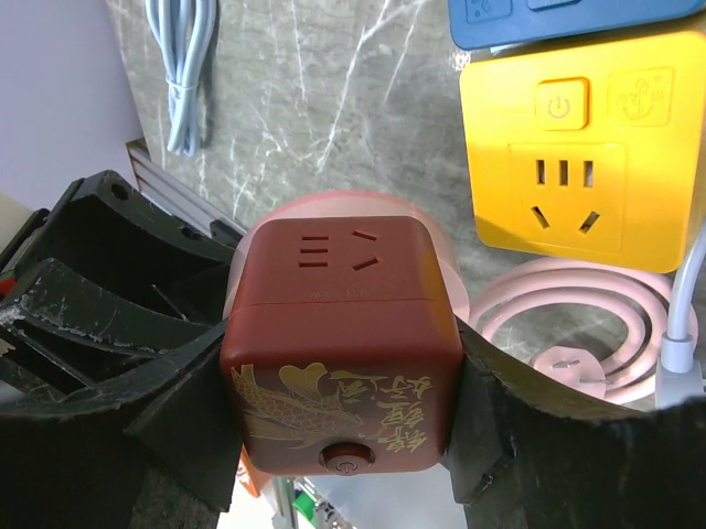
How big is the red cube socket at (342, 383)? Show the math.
Actual size ≈ 7.2 cm
Edge pixels: (337, 219), (345, 474)
Size in the image = √((345 − 337)² + (474 − 219)²) = 255 px
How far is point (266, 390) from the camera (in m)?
0.098
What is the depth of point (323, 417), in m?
0.104
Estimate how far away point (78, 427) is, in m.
0.056
